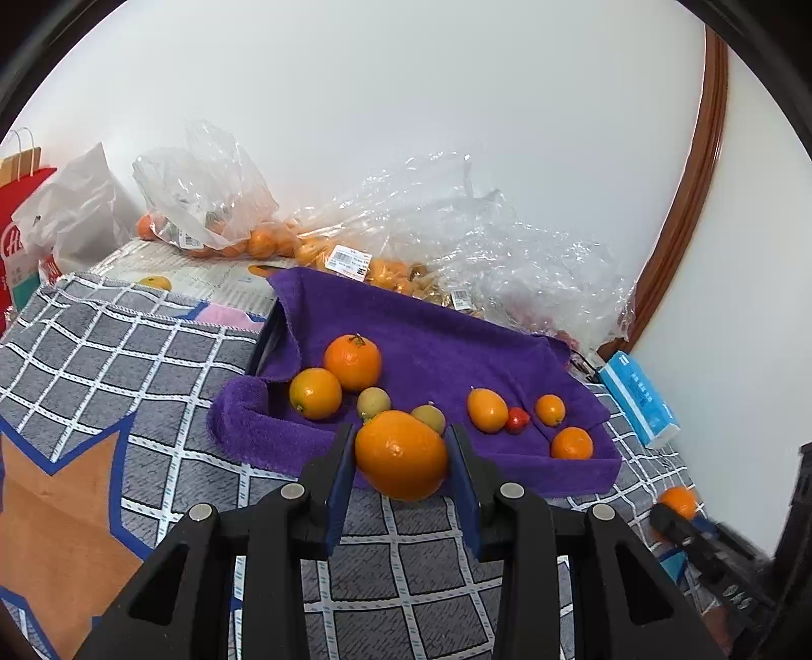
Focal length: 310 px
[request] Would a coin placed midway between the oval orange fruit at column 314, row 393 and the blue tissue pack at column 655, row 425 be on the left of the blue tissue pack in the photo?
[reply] yes
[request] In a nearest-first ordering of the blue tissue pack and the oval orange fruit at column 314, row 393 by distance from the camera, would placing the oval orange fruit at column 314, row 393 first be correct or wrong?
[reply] correct
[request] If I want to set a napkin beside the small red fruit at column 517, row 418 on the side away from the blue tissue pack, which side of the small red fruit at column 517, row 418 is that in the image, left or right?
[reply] left
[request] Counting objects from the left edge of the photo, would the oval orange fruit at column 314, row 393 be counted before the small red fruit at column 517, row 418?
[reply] yes
